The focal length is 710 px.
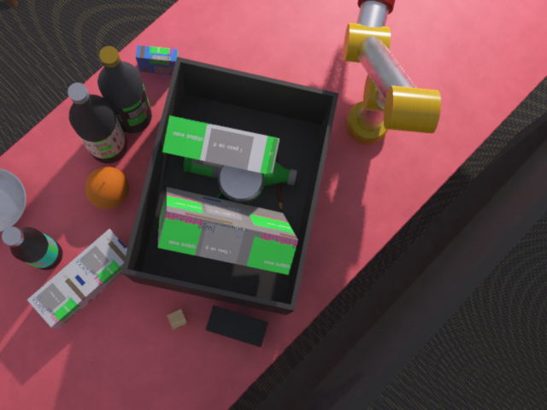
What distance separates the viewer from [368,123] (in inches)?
54.03

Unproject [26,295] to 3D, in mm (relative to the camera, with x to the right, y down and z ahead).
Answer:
(-469, 173, 1343)

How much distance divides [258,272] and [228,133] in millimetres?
312

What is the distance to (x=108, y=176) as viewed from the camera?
1.32m

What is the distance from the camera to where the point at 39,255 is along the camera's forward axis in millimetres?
1224

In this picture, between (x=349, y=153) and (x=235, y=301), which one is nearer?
(x=235, y=301)

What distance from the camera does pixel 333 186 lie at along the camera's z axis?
1.43m

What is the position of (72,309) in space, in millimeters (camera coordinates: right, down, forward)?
(-364, 189, 1280)

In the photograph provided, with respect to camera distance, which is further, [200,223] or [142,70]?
[142,70]

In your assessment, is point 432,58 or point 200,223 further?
point 432,58

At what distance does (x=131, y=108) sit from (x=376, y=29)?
0.46 m

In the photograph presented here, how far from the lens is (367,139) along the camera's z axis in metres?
1.42

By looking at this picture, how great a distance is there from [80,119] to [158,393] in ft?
1.72

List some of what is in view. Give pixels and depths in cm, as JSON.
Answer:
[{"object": "box", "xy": [80, 280], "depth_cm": 128.6}, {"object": "can", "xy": [240, 184], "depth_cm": 129.2}, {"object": "block", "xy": [177, 319], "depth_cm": 132.5}, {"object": "bottle", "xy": [124, 91], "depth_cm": 122.2}]

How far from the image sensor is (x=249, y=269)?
1.38 m

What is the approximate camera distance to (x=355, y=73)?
4.846 ft

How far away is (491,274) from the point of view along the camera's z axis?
7.492 ft

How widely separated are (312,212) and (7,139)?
55.01 inches
